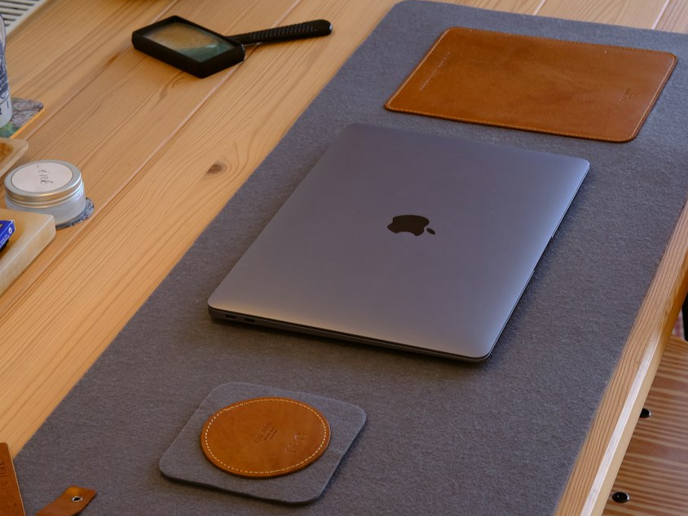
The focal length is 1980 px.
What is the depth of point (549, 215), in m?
1.77
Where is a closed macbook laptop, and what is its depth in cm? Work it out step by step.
Pixel: (403, 240)
Opposite edges: (209, 299), (579, 186)
Size in pixels = √((579 - 209)² + (299 - 186)²) = 387 px
True size ≈ 34.0 cm
Depth = focal length × true size / size in pixels = 1980 × 34.0 / 387 = 174.0 cm
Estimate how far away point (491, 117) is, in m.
1.92
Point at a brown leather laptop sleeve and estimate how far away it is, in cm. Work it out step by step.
Pixel: (536, 84)
Opposite edges: (407, 79), (659, 89)
Size in pixels = √((659 - 407)² + (89 - 79)²) = 252 px
True size ≈ 25.1 cm
Depth = focal length × true size / size in pixels = 1980 × 25.1 / 252 = 197.2 cm
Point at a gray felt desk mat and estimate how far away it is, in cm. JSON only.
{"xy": [421, 412], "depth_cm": 157.9}
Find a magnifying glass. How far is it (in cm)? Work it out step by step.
Pixel: (210, 42)
Opposite edges: (137, 47), (330, 30)
Size in pixels = √((330 - 137)² + (47 - 30)²) = 194 px
True size ≈ 20.2 cm
Depth = focal length × true size / size in pixels = 1980 × 20.2 / 194 = 206.2 cm
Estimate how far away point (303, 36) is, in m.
2.09
